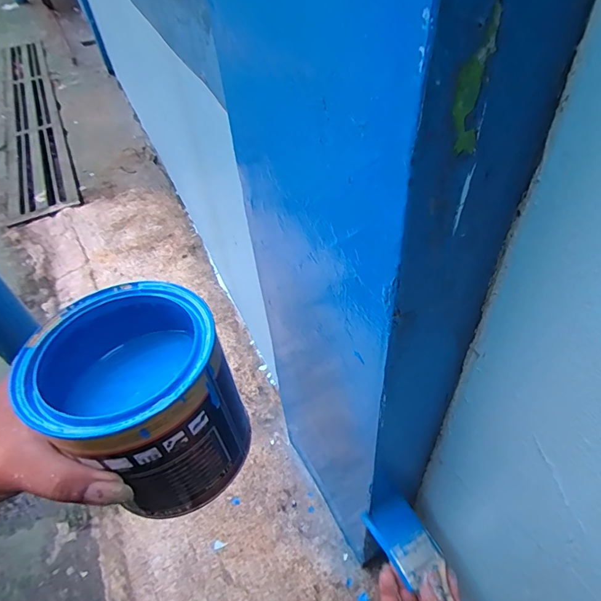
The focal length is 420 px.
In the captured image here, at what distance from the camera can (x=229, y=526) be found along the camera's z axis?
0.688 m

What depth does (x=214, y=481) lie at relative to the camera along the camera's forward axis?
303 mm

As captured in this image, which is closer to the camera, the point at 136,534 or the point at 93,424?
the point at 93,424

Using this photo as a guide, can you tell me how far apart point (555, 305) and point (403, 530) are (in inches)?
13.00

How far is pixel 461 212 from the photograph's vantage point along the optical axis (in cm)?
18.1

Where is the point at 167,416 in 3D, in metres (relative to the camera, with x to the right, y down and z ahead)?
(-0.069, 0.061, 0.229)

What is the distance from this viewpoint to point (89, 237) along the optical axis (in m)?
1.371

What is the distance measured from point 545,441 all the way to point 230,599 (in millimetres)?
562

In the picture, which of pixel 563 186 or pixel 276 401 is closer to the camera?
pixel 563 186

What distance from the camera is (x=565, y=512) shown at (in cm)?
25.8

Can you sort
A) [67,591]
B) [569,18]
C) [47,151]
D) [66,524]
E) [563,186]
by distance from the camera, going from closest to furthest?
[569,18], [563,186], [67,591], [66,524], [47,151]

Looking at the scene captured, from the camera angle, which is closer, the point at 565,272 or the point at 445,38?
the point at 445,38

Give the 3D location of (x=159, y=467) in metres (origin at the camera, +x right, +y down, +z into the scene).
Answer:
(-0.081, 0.097, 0.254)

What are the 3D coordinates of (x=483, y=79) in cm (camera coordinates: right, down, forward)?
(6.3, -7.6, 13.9)

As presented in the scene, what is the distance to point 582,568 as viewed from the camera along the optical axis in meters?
0.263

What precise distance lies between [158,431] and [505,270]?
0.692 ft

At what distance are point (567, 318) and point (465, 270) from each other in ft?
0.183

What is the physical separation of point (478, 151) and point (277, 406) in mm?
731

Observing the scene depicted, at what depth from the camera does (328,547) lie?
2.129ft

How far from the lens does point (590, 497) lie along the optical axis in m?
0.232

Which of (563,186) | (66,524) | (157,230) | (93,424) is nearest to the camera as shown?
(563,186)

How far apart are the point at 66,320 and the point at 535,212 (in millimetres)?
279

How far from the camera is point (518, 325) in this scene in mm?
241
